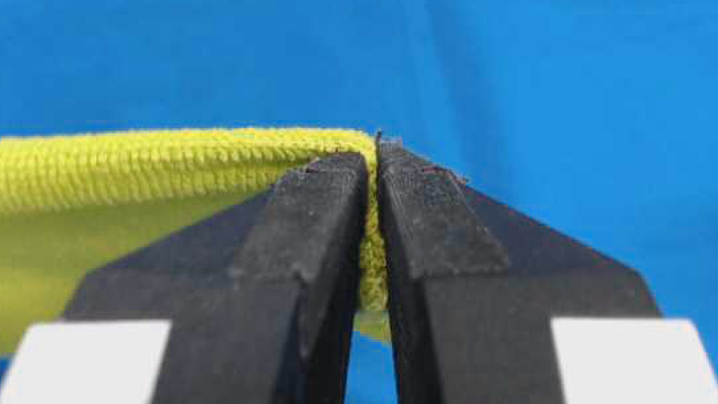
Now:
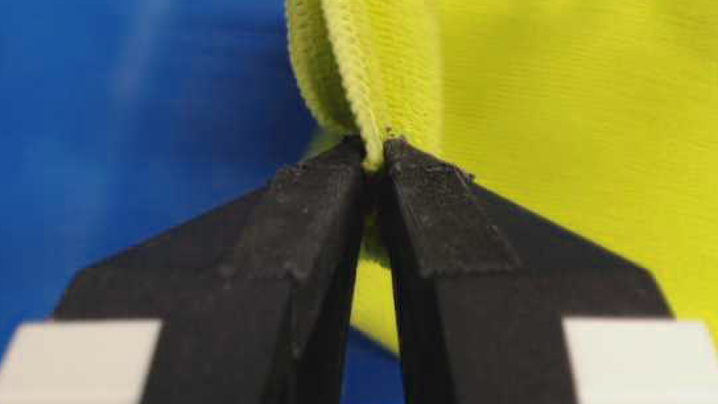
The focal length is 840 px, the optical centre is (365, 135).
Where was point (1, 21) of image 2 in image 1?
out of view
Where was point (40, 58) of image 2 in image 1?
out of view
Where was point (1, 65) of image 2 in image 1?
out of view
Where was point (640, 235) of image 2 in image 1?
out of view
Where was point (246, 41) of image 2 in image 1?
out of view
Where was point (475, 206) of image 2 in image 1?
on the gripper
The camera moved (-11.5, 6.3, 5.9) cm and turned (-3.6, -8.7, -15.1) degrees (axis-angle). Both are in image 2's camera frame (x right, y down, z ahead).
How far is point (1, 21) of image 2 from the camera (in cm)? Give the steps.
Match in image 1: out of view, so can't triangulate
Estimated depth ≈ 28.9 cm
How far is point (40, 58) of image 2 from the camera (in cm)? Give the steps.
Match in image 1: out of view, so can't triangulate
Estimated depth ≈ 28.1 cm
